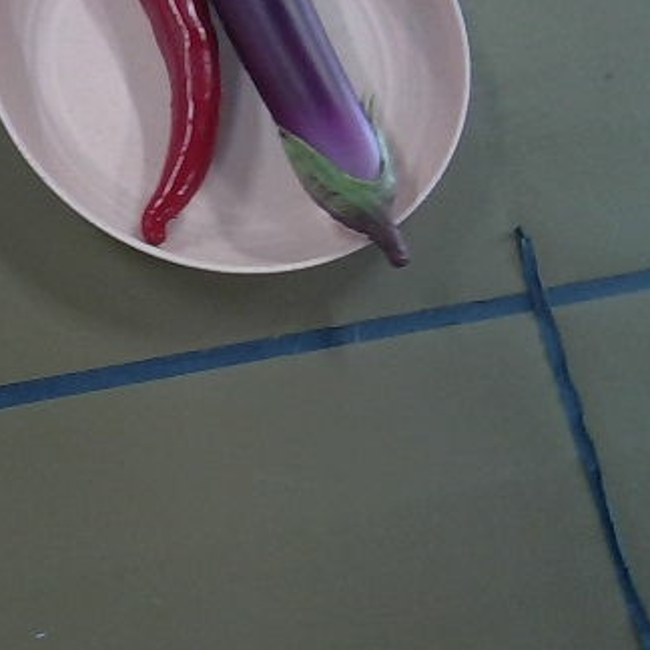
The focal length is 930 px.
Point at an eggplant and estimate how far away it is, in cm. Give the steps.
Position in the image: (338, 149)
Edges: (248, 75), (327, 40)
Apparent size = √((327 − 248)² + (75 − 40)²) = 86 px
Real size ≈ 3.7 cm
Distance = focal length × real size / apparent size = 930 × 3.7 / 86 = 40.0 cm
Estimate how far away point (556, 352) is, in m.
0.45
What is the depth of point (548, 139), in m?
0.47
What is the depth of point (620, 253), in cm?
46.6
